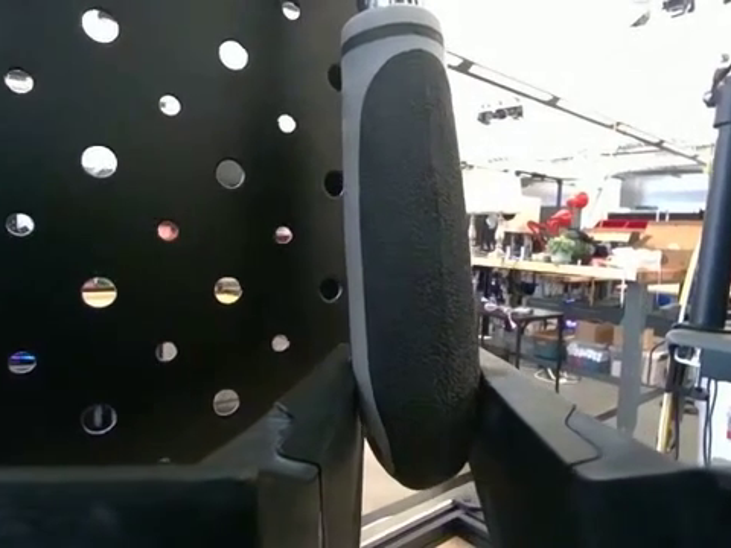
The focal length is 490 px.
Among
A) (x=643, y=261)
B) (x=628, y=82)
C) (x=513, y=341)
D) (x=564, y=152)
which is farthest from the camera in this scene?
(x=564, y=152)

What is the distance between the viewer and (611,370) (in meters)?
2.63

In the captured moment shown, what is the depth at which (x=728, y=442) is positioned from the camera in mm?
2350

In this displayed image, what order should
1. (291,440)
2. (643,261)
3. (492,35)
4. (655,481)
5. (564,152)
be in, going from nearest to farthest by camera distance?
1. (655,481)
2. (291,440)
3. (643,261)
4. (492,35)
5. (564,152)

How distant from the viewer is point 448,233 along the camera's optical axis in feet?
0.27

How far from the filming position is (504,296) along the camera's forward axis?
297.7 cm

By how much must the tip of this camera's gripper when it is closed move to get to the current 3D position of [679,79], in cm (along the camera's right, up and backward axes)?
(252.2, 158.4, -383.9)

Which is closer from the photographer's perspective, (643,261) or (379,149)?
(379,149)

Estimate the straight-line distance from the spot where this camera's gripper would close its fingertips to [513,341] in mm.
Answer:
3162

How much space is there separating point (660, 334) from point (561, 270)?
2.119 ft

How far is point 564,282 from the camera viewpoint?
9.513ft

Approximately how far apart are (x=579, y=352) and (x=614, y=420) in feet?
1.81

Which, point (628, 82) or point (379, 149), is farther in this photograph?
point (628, 82)

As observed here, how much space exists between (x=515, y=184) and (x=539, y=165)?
2093 mm

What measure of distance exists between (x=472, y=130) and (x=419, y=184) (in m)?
5.11

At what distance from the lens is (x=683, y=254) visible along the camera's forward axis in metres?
2.47

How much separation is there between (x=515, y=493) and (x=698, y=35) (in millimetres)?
4660

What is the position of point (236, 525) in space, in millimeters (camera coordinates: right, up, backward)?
(-10, -19, -36)

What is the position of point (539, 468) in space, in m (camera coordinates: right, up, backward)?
(0.023, -0.026, -0.064)

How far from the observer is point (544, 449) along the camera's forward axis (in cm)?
6.3

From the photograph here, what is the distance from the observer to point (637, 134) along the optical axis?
14.999ft

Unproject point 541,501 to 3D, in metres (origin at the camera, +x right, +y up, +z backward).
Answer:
(0.023, -0.030, -0.064)

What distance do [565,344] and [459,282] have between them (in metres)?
3.04

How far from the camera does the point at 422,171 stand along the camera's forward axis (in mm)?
82

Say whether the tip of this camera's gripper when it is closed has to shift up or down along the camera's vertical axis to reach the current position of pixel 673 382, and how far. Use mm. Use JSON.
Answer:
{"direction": "down", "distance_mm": 162}

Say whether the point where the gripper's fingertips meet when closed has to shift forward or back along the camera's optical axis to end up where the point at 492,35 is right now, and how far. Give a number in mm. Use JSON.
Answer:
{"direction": "forward", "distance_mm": 3426}

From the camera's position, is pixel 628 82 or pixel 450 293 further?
pixel 628 82
